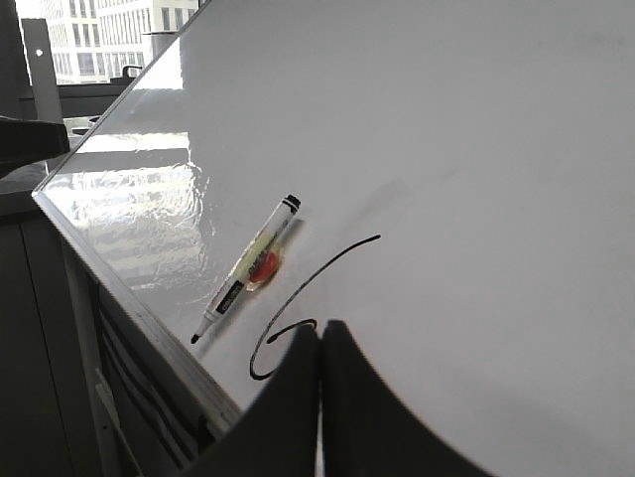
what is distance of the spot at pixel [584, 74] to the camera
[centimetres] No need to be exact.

~33 centimetres

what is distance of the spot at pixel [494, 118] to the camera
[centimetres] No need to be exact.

~35 centimetres

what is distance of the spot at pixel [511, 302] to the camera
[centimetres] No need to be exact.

~27 centimetres

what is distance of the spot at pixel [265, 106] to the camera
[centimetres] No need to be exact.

~57 centimetres

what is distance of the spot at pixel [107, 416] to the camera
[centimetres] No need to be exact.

~116 centimetres

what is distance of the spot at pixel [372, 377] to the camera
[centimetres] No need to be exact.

~9 centimetres

